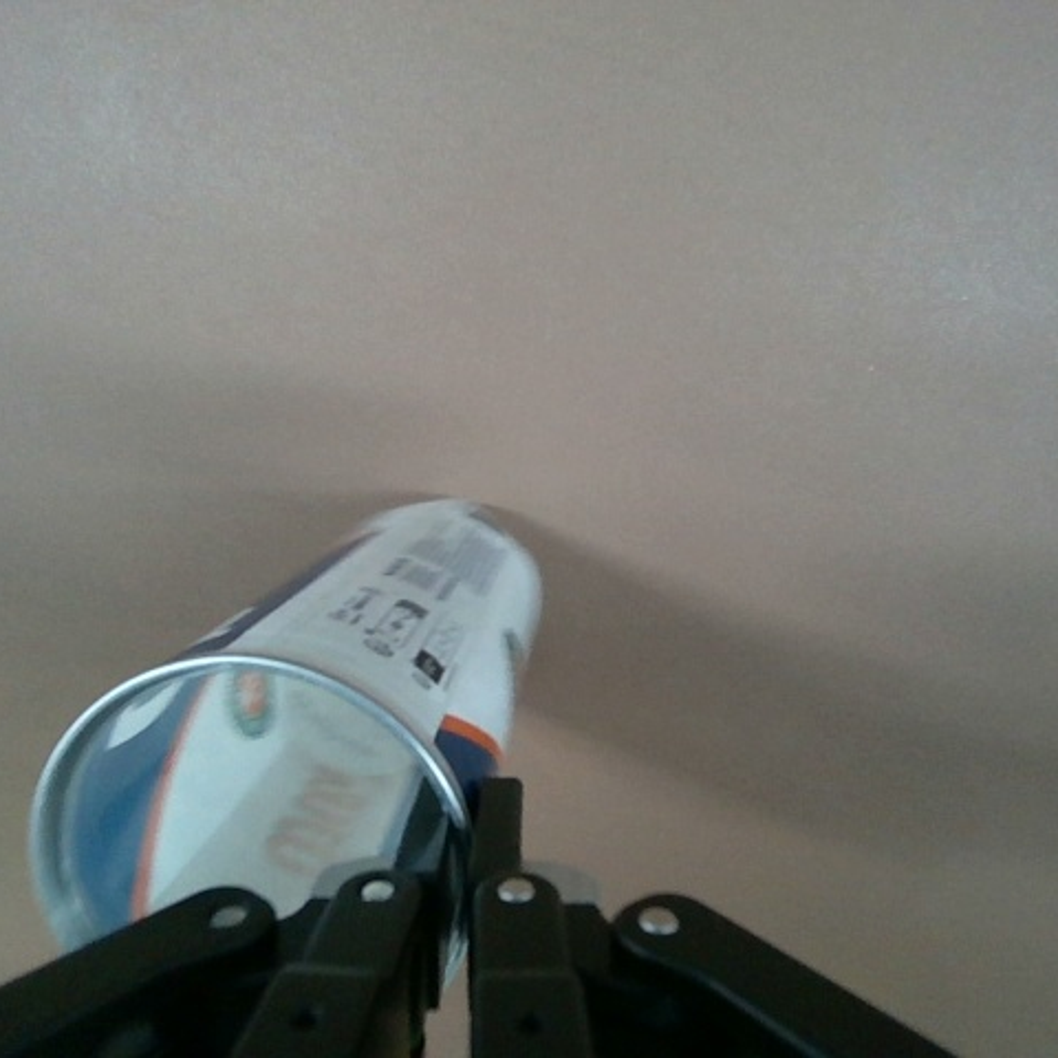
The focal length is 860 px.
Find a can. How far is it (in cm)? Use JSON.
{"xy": [318, 743], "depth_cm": 22.5}
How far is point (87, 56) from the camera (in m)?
0.314
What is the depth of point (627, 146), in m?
0.300
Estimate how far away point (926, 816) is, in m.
0.343
